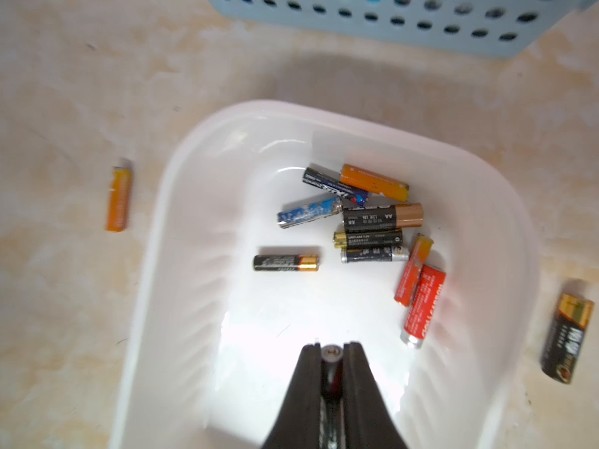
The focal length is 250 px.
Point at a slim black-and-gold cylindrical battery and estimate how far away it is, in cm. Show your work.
Location: (273, 262)
Opposite edges: (253, 263), (318, 263)
Apparent size = 318 - 253 = 65 px
Real size: about 4.4 cm
Depth = focal length * real size / apparent size = 250 * 4.4 / 65 = 16.9 cm
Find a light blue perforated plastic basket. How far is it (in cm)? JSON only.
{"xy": [485, 27], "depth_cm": 13.4}
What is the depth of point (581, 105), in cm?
15.5
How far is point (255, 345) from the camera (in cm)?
18.1
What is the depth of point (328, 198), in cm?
17.0
